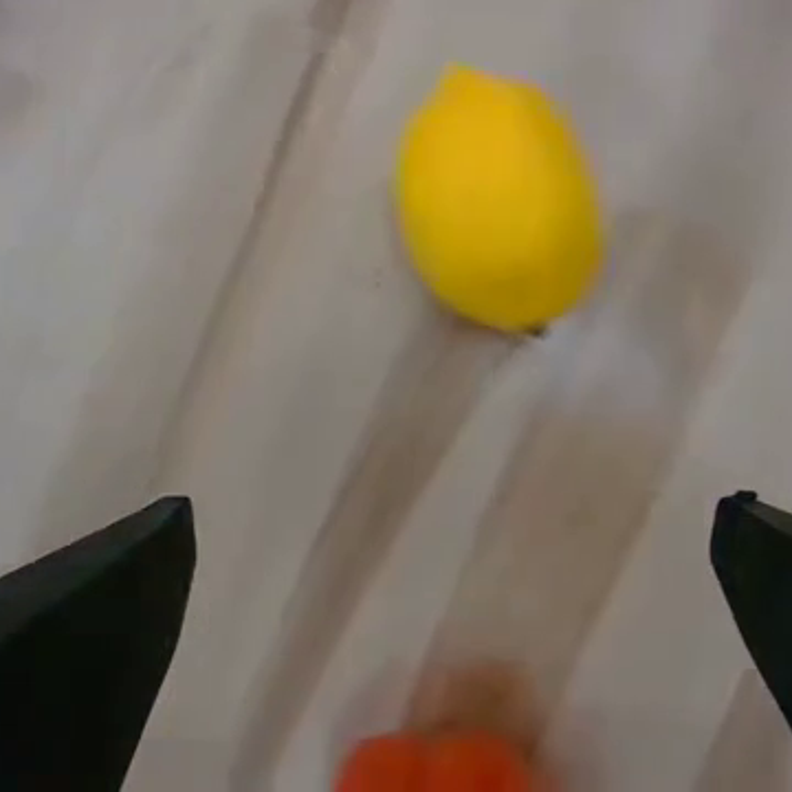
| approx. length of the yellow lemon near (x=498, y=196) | 7.1 cm |
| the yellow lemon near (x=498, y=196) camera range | 16.8 cm |
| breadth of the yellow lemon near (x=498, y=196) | 4.8 cm |
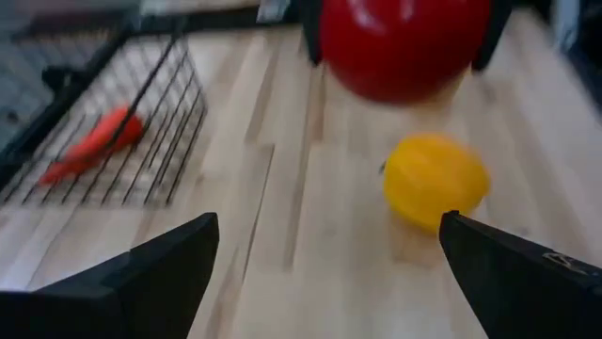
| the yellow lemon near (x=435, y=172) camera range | 23.9 cm |
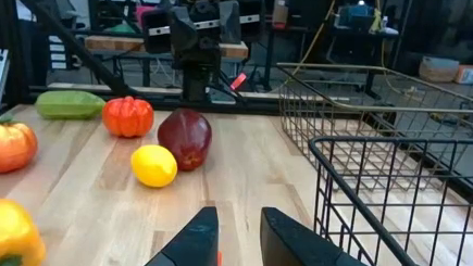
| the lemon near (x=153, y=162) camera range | 42.6 cm |
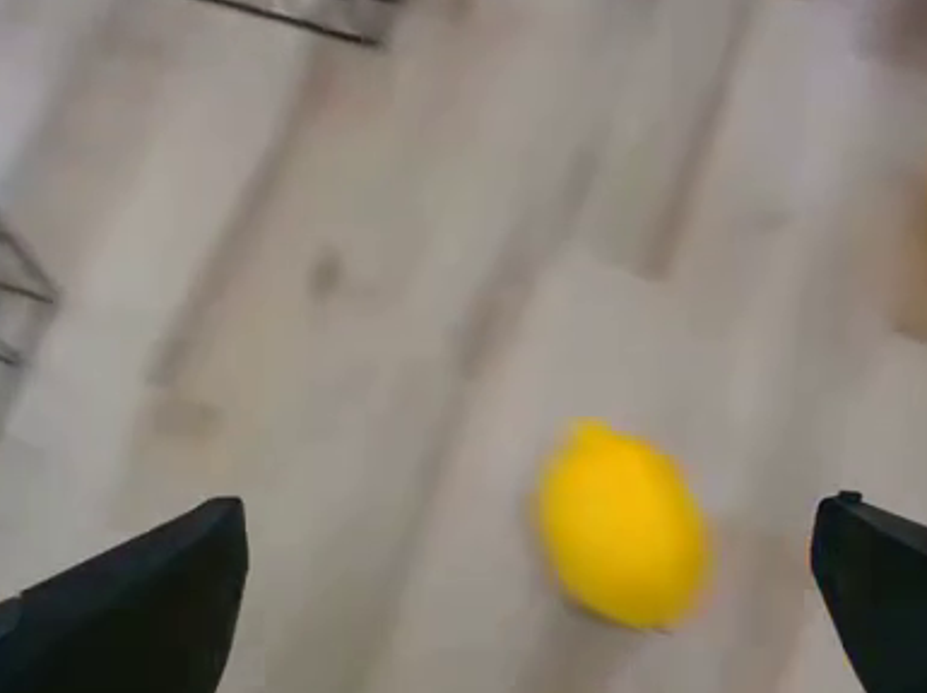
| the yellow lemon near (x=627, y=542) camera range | 23.7 cm |
